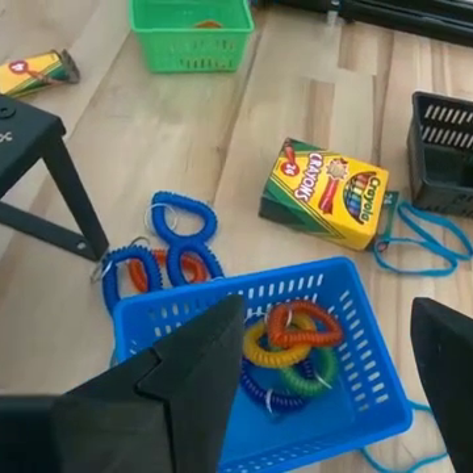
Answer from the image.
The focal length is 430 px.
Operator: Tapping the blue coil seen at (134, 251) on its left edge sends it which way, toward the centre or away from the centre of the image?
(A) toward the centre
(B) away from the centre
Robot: (A)
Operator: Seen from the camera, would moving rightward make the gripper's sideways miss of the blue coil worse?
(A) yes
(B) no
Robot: (A)
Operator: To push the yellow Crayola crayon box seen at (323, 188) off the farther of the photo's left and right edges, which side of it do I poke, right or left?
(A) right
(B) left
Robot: (A)
